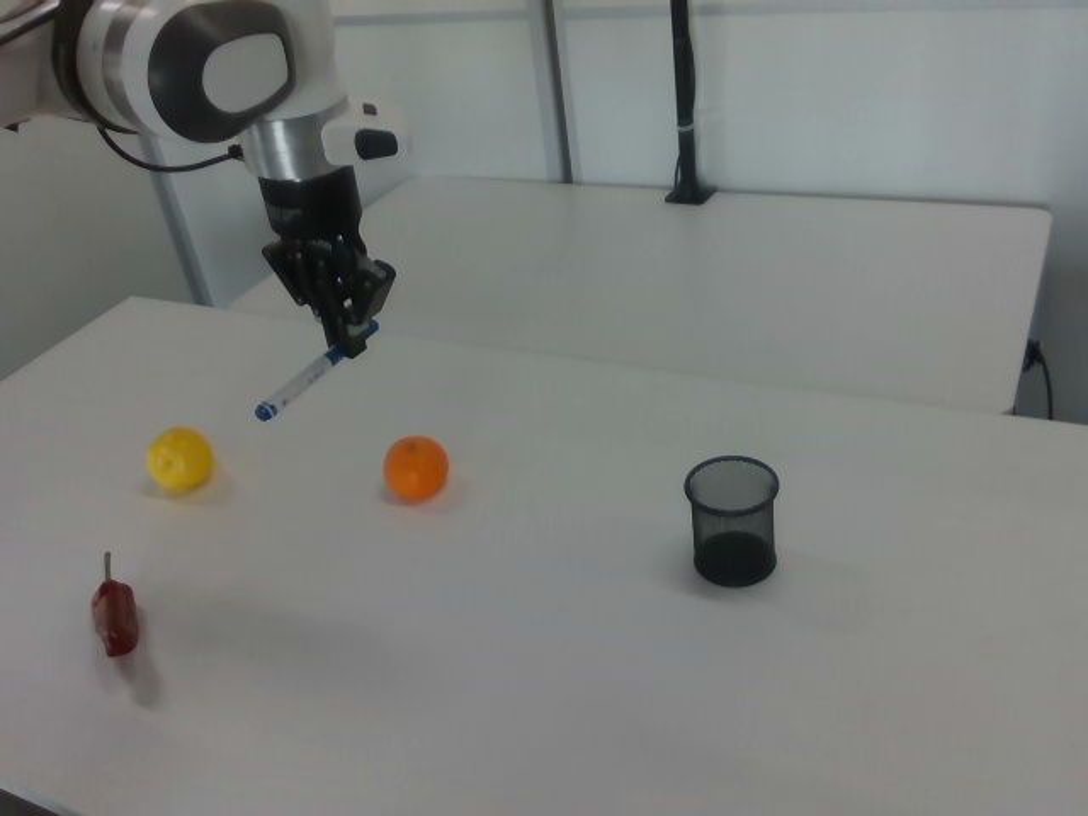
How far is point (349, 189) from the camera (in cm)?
81.9
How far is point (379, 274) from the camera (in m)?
0.839
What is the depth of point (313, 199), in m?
0.799
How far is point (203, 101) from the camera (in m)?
0.665
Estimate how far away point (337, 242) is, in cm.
83.4
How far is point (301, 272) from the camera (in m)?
0.871
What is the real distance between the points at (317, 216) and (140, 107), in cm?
16.8
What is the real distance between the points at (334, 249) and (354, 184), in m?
0.055
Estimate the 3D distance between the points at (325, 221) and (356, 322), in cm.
9.7
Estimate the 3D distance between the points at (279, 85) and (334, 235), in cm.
14.3
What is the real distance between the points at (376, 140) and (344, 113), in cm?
3.1
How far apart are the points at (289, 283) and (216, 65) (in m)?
0.261
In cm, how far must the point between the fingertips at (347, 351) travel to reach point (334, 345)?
1.3
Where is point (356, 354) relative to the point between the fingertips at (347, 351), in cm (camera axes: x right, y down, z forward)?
1.1, 0.4, -1.6
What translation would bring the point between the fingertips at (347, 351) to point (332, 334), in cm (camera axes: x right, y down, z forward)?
-1.1, -1.4, -1.2
